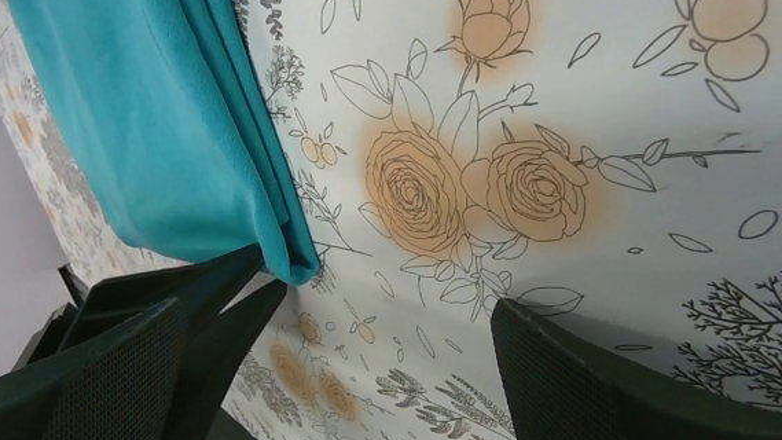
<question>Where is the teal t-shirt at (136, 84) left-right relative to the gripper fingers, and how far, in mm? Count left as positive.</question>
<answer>+87</answer>
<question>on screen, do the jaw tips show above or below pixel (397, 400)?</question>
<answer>above</answer>
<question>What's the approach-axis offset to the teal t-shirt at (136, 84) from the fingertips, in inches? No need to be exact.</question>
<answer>5</answer>
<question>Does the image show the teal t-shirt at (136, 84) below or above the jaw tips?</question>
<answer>above</answer>
